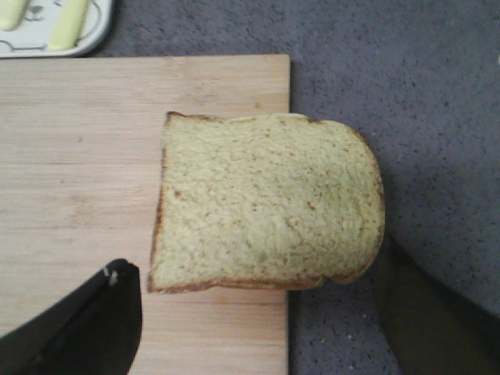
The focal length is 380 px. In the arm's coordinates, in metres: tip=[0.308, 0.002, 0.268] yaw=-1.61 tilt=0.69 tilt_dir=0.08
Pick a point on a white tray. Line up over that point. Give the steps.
White tray: pixel (26, 41)
Where the gripper would land: (277, 298)
Error right in the picture ≈ -0.199 m
Error up in the picture ≈ 0.207 m
Picture right, in the arm's axes = (cos(yaw), sin(yaw)) = (cos(-1.61), sin(-1.61)) = (-0.039, -0.999)
Picture up, in the arm's axes = (-sin(yaw), cos(yaw)) = (0.999, -0.039)
Move = error right * picture right + error up * picture up = -0.199 * (-0.039, -0.999) + 0.207 * (0.999, -0.039) = (0.215, 0.191) m
Target = tip + move = (0.308, 0.002) + (0.215, 0.191) = (0.523, 0.193) m
Distance to move = sqrt(0.215^2 + 0.191^2) = 0.288 m
Lined up already (within 0.02 m)? 0.288 >= 0.02, so no
